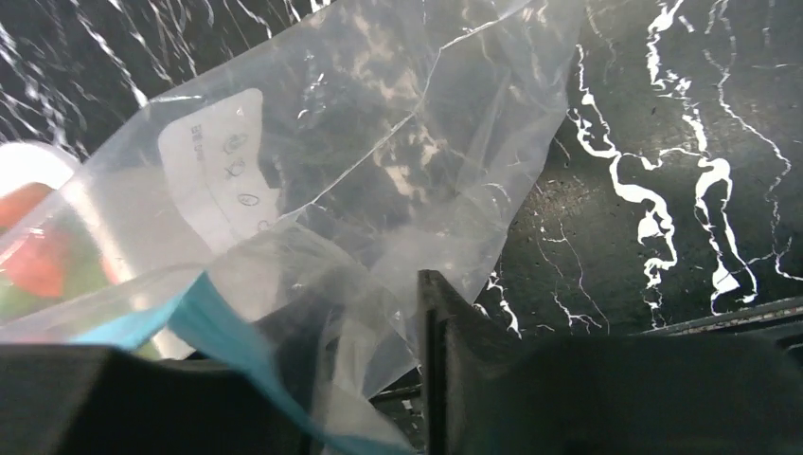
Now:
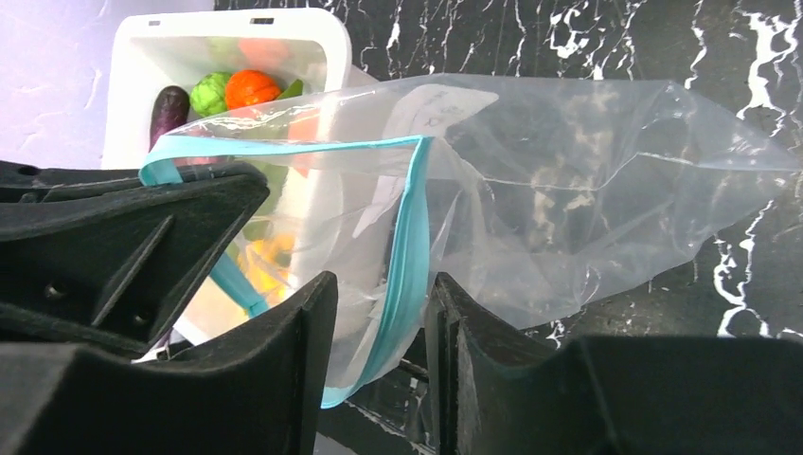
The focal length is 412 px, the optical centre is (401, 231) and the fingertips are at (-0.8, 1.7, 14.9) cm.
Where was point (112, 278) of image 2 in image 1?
out of view
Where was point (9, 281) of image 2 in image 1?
out of view
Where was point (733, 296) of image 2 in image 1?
[606, 151]
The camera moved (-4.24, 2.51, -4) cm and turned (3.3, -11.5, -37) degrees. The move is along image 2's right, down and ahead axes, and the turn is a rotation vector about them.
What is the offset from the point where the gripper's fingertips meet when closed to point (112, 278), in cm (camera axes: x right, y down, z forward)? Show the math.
Same point in image 1: out of view, so can't triangulate
Estimated depth ≈ 15.3 cm
Right of the camera ≈ -10.9 cm
Down from the camera ≈ 1.7 cm
From the fingertips = (right, down, depth) - fingertips = (-10.9, 1.7, 15.3) - (-0.8, 1.7, 14.9) = (-10.1, 0.0, 0.4) cm
Between the fingers? no
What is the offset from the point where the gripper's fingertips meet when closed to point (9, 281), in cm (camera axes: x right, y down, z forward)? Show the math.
Same point in image 1: out of view, so can't triangulate
Estimated depth ≈ 13.6 cm
Right of the camera ≈ -13.1 cm
Down from the camera ≈ 1.6 cm
From the fingertips = (right, down, depth) - fingertips = (-13.1, 1.6, 13.6) - (-0.8, 1.7, 14.9) = (-12.3, -0.1, -1.3) cm
Between the fingers? no
